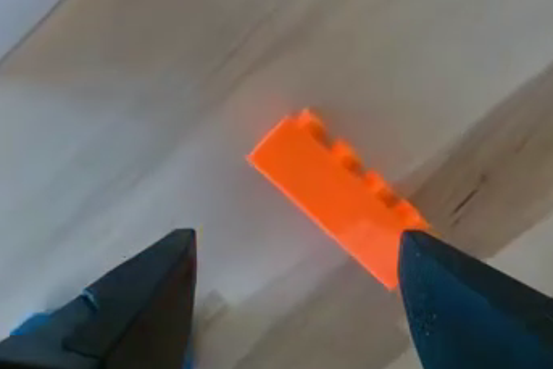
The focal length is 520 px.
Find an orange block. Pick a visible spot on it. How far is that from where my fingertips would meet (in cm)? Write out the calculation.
Where the fingertips would meet: at (306, 257), depth ≈ 11.0 cm
Orange block: at (339, 199), depth ≈ 16.8 cm
Forward = object depth - fingertip depth = 16.8 - 11.0 = 5.8 cm
Right of the fingertips ≈ 1.6 cm
Down from the fingertips ≈ -0.8 cm
Distance = sqrt(forward^2 + right^2 + down^2) = sqrt(5.8^2 + 1.6^2 + (-0.8)^2) = 6.1 cm
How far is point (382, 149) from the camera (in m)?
0.193
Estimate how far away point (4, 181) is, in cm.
21.1
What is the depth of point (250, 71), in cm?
19.4
